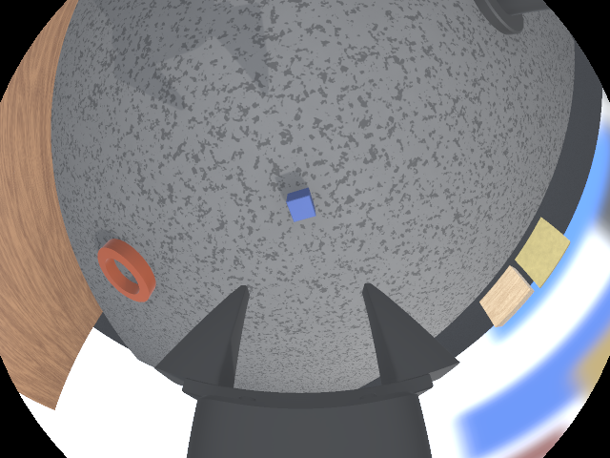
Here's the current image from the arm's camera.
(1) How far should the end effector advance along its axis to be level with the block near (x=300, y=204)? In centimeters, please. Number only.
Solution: 9.0
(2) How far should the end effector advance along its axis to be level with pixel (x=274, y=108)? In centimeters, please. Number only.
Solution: 11.1
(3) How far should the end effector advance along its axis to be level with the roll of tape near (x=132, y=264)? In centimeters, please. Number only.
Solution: 8.7
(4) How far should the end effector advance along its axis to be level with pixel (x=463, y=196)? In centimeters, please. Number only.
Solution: 11.1
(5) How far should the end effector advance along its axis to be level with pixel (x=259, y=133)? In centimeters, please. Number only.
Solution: 11.1
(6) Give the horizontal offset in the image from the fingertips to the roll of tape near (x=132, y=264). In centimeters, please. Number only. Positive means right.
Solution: -24.1
